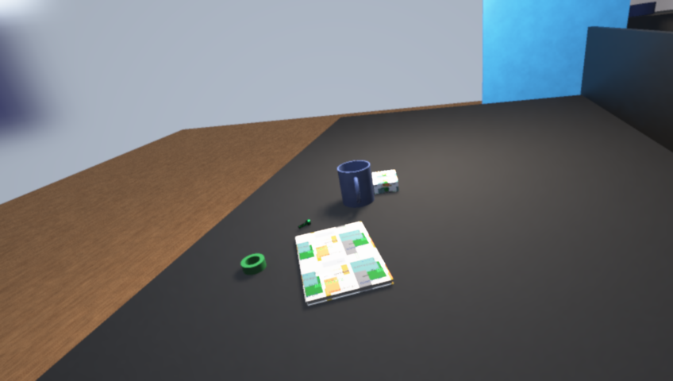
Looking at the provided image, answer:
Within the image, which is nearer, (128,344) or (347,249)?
(128,344)

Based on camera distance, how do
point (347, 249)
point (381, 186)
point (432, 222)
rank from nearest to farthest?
point (347, 249), point (432, 222), point (381, 186)

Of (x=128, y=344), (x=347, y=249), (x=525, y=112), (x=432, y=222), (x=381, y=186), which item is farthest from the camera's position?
(x=525, y=112)

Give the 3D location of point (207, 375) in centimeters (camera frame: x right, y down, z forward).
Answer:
(-18.7, 26.9, 51.5)

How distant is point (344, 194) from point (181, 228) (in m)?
2.036

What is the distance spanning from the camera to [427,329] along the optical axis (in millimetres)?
528

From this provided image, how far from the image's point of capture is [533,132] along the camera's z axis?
4.116ft

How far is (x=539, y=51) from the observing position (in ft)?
5.508

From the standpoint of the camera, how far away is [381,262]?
68.1 centimetres

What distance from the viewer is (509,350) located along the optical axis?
474 mm

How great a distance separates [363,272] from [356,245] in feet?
0.313

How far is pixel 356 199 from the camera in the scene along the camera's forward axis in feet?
3.038

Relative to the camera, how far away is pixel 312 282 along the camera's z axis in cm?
65.9

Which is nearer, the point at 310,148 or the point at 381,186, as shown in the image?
the point at 381,186

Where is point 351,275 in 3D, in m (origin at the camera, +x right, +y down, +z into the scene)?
(0.029, 0.158, 0.658)

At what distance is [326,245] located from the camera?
767mm

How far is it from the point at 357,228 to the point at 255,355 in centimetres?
36.6

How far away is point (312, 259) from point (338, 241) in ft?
0.252

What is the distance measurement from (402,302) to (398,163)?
67.2 cm

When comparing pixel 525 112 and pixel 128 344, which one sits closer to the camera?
pixel 128 344

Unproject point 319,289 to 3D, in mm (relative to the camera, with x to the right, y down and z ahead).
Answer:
(-31, 178, 637)

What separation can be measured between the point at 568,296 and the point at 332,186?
688 mm

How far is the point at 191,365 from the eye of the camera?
537 mm
